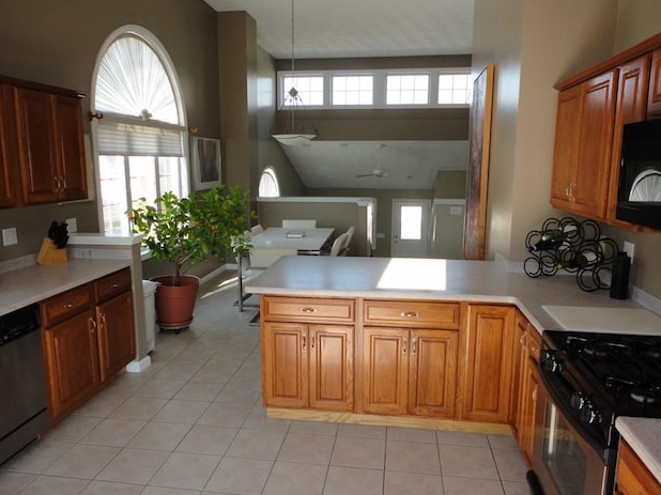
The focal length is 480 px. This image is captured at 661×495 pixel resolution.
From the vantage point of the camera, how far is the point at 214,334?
4.53 metres

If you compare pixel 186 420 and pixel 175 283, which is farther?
pixel 175 283

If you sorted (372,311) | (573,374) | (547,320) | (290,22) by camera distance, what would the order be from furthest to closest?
(290,22)
(372,311)
(547,320)
(573,374)

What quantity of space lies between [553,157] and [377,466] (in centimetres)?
212

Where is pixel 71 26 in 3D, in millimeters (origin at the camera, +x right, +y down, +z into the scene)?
(-2032, -1734, 3747)

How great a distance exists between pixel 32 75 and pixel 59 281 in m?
1.58

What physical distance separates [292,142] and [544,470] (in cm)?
554

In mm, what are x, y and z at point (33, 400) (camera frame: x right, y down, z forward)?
(-1595, 822, 2581)

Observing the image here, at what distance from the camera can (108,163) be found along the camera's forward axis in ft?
14.6

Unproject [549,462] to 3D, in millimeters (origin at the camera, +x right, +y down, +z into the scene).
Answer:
(907, 892, 2004)

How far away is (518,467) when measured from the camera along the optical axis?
2.53 metres

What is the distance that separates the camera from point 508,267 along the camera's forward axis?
3207mm

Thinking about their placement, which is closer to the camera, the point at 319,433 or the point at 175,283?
the point at 319,433

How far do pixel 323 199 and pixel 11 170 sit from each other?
16.3ft

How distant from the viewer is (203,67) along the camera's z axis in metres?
6.42

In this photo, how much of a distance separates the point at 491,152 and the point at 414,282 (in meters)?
1.52

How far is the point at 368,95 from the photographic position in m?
9.37

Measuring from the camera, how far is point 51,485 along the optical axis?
2.37 metres

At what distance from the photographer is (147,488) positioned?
236 cm

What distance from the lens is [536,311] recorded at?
7.83 feet

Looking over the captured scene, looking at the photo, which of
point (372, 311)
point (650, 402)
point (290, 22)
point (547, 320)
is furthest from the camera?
point (290, 22)

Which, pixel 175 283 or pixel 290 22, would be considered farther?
pixel 290 22

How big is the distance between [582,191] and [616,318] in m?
0.66
